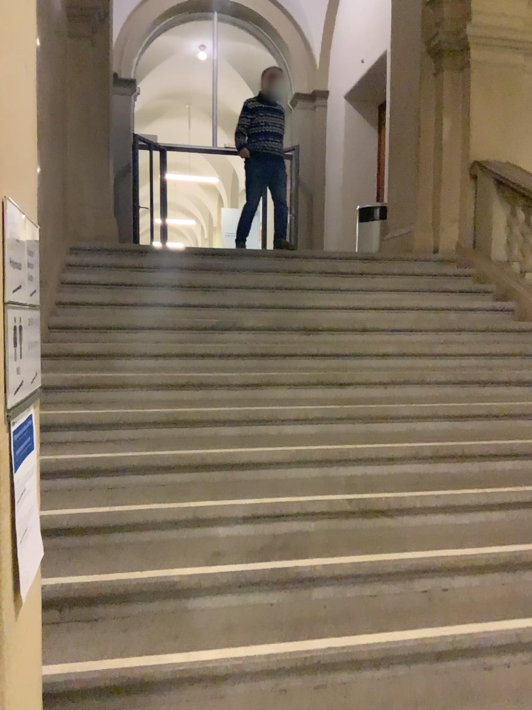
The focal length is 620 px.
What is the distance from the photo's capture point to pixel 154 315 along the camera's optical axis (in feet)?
13.7

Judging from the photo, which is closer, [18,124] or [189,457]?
[18,124]

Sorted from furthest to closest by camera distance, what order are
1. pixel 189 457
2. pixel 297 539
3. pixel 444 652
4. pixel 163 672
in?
pixel 189 457
pixel 297 539
pixel 444 652
pixel 163 672

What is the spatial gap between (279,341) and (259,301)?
62cm

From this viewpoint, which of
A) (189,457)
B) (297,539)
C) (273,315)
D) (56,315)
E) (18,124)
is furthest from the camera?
(273,315)

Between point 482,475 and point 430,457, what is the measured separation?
265 millimetres

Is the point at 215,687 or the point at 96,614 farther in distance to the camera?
the point at 96,614

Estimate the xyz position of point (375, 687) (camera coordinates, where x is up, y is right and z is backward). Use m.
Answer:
(-1.14, 0.37, -2.11)

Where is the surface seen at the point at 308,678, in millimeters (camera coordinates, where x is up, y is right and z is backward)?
(-1110, 146, -2121)

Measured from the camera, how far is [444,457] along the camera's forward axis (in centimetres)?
319

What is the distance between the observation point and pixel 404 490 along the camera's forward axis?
295 cm

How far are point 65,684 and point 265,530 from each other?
3.17ft

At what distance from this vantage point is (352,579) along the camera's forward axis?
2488mm

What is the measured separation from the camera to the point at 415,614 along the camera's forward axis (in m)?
2.35

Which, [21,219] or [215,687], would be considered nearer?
[21,219]

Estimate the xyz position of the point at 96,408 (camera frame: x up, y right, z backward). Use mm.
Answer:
(-284, -897, -3273)

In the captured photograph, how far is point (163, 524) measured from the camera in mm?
2616

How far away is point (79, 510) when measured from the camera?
2593 millimetres

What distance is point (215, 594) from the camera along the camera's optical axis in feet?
7.87

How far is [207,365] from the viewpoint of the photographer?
3.72 meters

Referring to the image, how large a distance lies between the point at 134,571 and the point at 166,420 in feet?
3.45

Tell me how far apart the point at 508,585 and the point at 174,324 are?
252cm

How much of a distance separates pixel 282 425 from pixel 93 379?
109 cm
